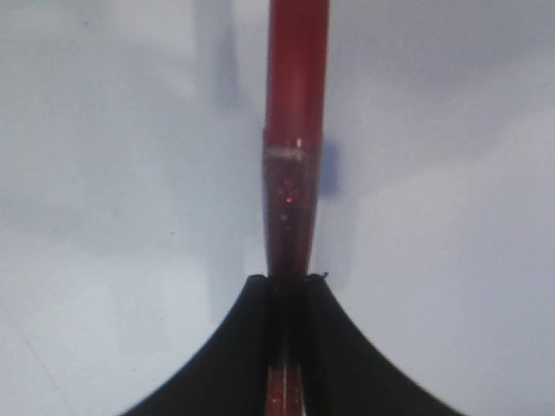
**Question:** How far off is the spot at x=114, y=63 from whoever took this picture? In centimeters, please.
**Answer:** 15.1

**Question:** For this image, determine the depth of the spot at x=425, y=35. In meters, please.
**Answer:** 0.152

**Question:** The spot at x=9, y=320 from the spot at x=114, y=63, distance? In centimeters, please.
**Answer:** 11.2

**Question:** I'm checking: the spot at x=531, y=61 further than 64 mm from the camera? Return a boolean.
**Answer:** true

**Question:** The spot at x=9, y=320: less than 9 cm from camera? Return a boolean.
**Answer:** false

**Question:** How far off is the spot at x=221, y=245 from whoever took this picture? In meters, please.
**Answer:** 0.170

